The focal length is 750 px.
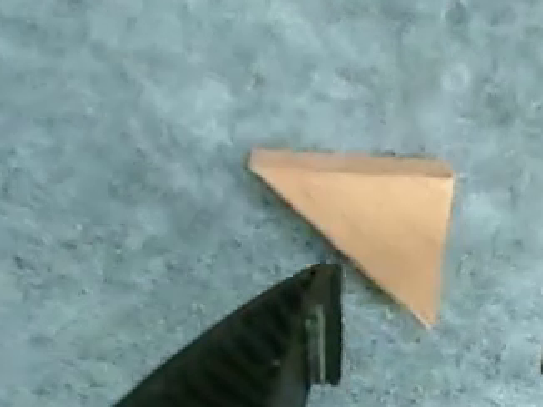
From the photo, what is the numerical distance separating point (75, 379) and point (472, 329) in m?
0.087

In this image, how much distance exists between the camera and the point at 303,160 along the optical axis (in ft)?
0.432

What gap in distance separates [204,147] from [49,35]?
31mm

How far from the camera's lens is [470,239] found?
14.1 cm

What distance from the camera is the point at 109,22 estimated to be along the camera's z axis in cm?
12.9

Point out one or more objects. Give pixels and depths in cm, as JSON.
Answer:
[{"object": "tan triangle", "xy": [365, 212], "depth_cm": 13.0}]

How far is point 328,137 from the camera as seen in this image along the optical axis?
0.438 feet

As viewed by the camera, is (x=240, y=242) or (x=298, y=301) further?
(x=240, y=242)

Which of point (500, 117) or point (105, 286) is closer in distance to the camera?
point (500, 117)

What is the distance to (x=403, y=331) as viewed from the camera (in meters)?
0.155

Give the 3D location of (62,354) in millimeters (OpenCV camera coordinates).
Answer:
(-44, 32, 174)

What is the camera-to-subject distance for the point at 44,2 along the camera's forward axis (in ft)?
0.423

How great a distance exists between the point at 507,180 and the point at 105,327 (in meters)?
0.089

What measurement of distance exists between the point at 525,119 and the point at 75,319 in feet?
0.331

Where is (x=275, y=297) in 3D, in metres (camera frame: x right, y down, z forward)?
(0.001, 0.014, 0.115)

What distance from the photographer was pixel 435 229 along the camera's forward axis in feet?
0.426

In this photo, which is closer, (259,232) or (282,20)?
(282,20)

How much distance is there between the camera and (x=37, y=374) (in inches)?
7.01
